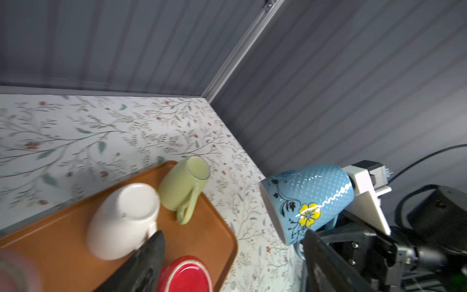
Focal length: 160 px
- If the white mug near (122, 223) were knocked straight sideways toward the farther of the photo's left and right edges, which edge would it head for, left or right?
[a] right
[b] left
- [a] right
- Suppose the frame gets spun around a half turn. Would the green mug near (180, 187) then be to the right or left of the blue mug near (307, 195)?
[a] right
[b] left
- [a] right
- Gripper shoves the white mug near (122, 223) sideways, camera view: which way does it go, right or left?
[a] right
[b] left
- [b] left
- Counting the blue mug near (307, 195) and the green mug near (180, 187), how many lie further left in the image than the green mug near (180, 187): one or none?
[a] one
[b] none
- [b] none
